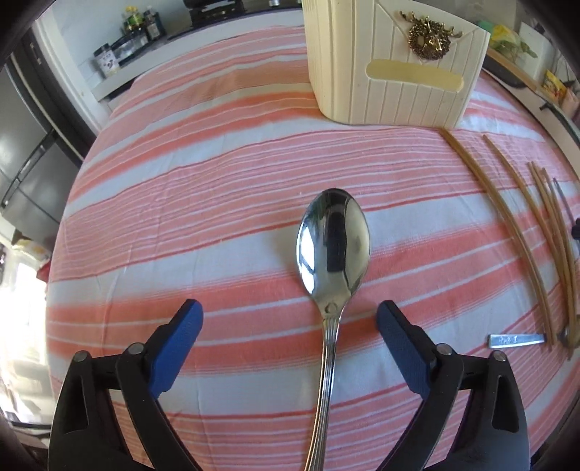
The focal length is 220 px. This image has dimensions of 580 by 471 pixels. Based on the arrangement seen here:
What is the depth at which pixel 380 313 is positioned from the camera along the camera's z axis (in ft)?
0.332

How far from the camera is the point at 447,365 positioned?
0.053 meters

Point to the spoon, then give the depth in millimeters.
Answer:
(332, 290), 108 millimeters

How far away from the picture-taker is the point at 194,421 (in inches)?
3.52

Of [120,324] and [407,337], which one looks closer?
[407,337]

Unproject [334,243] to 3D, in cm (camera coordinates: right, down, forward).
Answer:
(2.3, 0.2, 11.1)

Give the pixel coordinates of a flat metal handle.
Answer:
(517, 341)

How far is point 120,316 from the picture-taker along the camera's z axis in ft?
0.397

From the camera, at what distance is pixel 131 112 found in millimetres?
256

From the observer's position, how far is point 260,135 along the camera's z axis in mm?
175

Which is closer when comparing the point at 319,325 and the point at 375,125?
the point at 319,325

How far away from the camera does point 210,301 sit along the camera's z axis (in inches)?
4.77

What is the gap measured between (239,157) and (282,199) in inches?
2.22

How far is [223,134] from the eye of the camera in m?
0.182

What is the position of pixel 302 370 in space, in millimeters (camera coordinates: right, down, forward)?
(8, 67, 101)

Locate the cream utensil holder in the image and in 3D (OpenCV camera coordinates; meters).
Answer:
(392,69), at (0.079, -0.130, 0.119)

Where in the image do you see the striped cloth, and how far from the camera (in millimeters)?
(181, 203), 154 millimeters

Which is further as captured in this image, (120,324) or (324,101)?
(324,101)

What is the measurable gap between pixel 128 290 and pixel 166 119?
0.666 feet

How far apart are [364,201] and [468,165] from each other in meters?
0.120

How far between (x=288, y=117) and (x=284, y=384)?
0.204 m
